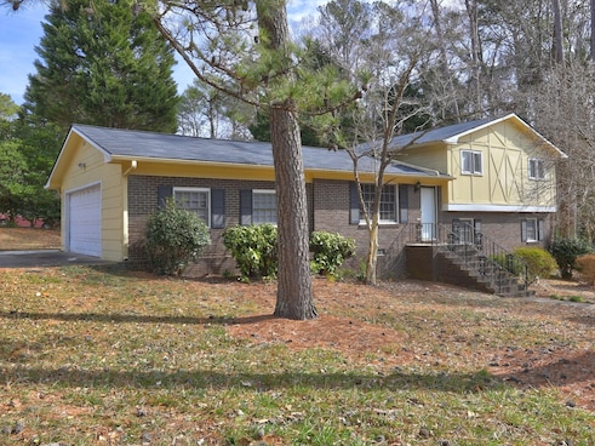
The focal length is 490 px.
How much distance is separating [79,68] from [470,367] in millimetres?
24906

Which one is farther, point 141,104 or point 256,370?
point 141,104

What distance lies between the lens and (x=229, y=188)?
527 inches

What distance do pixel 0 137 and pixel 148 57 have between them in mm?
10084

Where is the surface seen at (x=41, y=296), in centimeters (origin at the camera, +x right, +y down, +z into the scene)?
(-422, 122, 824)

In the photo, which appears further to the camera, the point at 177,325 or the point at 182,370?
the point at 177,325

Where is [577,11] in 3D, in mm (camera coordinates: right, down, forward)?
(16205, -12222, 28278)

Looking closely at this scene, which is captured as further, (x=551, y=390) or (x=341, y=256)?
(x=341, y=256)

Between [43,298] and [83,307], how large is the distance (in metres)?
0.83

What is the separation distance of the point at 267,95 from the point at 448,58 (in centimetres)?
1359

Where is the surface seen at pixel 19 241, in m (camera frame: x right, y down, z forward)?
(-11.54, 0.79, 20.81)

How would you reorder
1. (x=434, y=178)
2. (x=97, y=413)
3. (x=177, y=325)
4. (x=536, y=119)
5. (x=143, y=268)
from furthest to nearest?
(x=536, y=119), (x=434, y=178), (x=143, y=268), (x=177, y=325), (x=97, y=413)

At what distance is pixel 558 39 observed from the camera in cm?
2523

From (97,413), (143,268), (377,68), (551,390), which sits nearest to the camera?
(97,413)

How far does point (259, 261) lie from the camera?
12.2 meters

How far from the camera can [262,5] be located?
6108 mm

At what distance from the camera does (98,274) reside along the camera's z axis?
35.2ft

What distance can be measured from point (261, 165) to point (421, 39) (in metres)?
5.59

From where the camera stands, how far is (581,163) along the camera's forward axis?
1684cm

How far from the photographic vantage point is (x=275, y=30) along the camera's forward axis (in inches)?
274

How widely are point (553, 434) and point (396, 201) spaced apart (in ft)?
43.5

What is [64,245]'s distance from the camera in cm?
1675

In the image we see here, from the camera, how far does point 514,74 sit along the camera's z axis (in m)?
29.7
